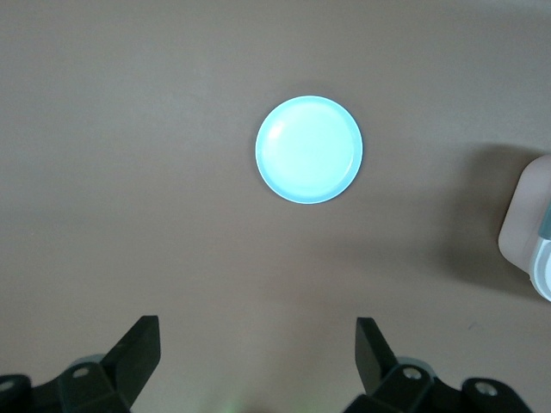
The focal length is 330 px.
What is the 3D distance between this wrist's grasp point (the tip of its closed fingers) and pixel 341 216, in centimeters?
46.9

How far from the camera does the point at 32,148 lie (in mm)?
635

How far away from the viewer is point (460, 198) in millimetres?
592

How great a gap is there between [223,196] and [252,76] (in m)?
0.221

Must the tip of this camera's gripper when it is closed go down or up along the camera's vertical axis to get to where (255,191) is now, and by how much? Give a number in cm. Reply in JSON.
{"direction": "up", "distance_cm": 9.7}

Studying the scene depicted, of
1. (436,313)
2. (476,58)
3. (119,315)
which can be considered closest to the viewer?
(476,58)

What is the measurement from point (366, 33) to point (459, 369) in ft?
2.129

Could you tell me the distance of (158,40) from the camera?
23.00 inches

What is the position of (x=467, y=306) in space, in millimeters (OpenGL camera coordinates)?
(355, -182, -623)

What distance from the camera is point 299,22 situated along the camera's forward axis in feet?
1.846

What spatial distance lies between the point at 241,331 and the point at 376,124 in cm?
47.1

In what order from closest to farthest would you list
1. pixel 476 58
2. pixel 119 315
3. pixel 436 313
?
pixel 476 58 < pixel 436 313 < pixel 119 315

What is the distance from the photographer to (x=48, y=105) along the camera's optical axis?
61.9cm

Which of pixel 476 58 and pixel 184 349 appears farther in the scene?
pixel 184 349

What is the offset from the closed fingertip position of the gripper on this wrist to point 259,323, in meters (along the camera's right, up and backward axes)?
(-0.027, -0.163, -0.496)

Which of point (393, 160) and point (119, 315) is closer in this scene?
point (393, 160)

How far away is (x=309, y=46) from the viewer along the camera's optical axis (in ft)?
1.862

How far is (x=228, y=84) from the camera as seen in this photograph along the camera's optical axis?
589mm

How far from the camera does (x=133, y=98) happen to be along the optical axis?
605 millimetres

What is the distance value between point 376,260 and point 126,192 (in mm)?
490

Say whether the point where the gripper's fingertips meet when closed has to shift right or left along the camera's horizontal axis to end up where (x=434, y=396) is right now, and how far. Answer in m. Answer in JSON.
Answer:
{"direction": "right", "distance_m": 0.057}

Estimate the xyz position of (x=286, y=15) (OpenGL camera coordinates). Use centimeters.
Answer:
(1.4, 33.0, -56.2)

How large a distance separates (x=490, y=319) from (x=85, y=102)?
0.859 m

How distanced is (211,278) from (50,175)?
0.370m

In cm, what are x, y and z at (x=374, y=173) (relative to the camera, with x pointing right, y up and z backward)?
(17.3, 6.6, -59.6)

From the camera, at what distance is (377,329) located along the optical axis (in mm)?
136

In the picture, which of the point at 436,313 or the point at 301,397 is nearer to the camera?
the point at 436,313
